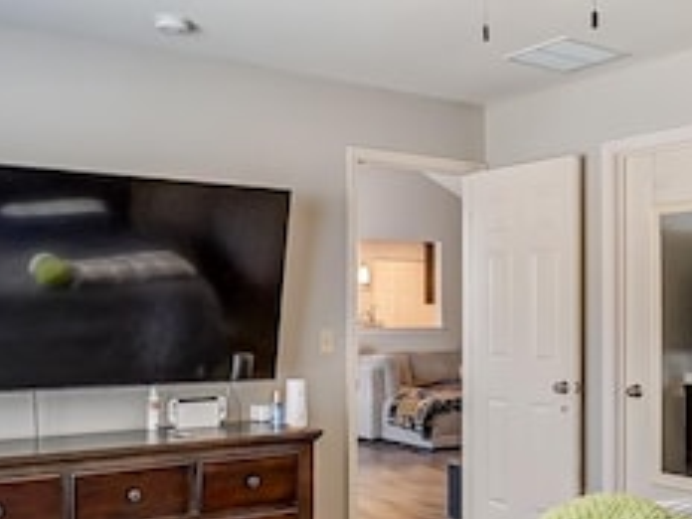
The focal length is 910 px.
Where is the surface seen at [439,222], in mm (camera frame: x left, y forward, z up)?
(-1049, 9945, 382)

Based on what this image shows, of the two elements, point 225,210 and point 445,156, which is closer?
point 225,210

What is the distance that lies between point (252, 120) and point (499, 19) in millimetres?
1330

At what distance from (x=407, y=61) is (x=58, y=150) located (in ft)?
5.18

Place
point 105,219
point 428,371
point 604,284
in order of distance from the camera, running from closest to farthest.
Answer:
point 105,219 → point 604,284 → point 428,371

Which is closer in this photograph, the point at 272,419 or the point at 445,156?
the point at 272,419

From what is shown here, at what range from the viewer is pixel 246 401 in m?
4.30

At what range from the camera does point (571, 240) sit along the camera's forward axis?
4.54 m

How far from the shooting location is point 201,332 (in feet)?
12.9

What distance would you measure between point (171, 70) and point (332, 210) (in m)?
1.00

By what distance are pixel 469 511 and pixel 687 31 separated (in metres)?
2.74

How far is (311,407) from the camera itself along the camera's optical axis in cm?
449

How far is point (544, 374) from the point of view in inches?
182

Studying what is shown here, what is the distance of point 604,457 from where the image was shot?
14.2 ft

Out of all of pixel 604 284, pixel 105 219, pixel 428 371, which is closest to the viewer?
pixel 105 219

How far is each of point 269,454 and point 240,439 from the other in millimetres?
155

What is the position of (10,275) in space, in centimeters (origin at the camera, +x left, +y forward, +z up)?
(123, 349, -7)

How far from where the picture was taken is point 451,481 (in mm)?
5545

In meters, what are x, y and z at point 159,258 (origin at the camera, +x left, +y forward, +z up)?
(0.75, 3.81, -0.01)

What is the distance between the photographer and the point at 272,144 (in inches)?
176

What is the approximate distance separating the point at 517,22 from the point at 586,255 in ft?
4.41

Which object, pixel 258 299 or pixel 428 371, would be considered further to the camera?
pixel 428 371

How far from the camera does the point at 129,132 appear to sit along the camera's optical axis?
4.12 m
